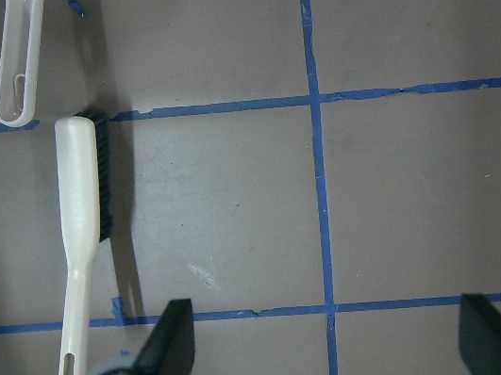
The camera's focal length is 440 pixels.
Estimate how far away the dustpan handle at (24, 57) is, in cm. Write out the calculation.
Actual size ~ 3.1 cm
Endpoints: (1, 56), (37, 59)
Size in the image = sqrt((37 - 1)**2 + (59 - 56)**2) = 36 px
Depth = focal length * actual size / size in the image = 440 * 3.1 / 36 = 37.9 cm
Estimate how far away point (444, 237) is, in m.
0.483
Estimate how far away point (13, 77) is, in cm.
39.8
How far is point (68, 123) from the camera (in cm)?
42.0
